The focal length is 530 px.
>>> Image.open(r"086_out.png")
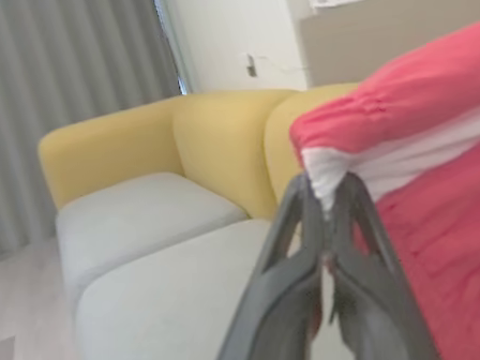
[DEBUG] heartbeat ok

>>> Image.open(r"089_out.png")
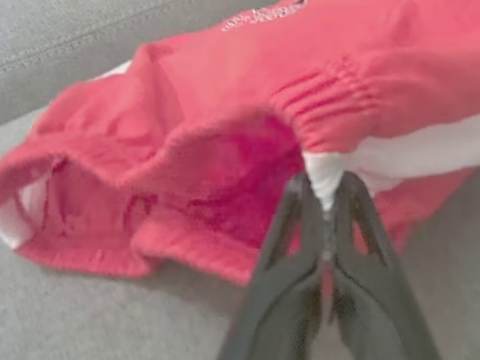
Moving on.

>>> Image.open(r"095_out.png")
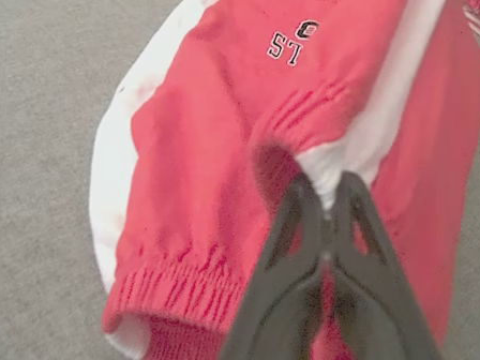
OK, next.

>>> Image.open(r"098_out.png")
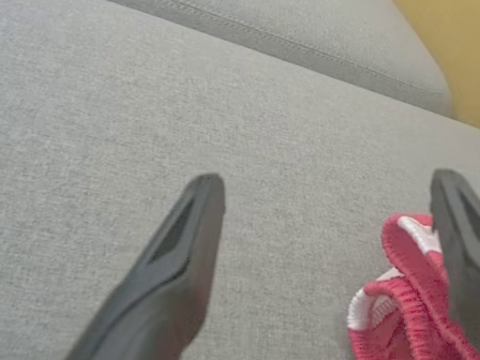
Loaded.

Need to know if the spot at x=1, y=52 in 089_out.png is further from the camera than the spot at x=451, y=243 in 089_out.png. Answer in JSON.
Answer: {"estimate": true}
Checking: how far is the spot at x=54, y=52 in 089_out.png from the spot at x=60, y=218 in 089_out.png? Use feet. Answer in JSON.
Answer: {"estimate_ft": 0.8}
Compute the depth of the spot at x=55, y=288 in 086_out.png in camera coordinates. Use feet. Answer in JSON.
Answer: {"estimate_ft": 8.4}
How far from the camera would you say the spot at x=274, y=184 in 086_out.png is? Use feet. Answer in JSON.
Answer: {"estimate_ft": 5.1}
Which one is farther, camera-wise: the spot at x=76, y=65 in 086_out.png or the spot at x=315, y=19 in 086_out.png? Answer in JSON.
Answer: {"estimate": "spot at x=76, y=65 in 086_out.png"}
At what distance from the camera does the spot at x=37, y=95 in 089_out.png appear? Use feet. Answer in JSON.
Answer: {"estimate_ft": 1.4}
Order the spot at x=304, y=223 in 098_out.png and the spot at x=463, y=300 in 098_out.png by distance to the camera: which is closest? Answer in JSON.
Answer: {"estimate": "spot at x=463, y=300 in 098_out.png"}
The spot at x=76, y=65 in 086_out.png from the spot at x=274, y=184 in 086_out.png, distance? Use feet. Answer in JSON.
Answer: {"estimate_ft": 7.7}
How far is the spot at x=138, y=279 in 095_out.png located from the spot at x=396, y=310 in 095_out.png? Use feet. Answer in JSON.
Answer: {"estimate_ft": 0.4}
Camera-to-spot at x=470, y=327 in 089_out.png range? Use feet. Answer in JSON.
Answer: {"estimate_ft": 0.6}
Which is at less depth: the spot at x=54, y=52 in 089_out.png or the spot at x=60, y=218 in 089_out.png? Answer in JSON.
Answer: {"estimate": "spot at x=60, y=218 in 089_out.png"}
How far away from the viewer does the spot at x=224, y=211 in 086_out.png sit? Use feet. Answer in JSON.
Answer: {"estimate_ft": 5.7}
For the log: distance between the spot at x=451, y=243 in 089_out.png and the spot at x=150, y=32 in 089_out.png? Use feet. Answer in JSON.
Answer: {"estimate_ft": 1.1}
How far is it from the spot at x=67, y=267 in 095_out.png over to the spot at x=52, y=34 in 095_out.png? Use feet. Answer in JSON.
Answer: {"estimate_ft": 0.5}
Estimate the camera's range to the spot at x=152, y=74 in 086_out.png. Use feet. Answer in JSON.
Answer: {"estimate_ft": 11.9}
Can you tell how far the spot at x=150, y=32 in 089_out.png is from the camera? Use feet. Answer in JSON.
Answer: {"estimate_ft": 1.5}
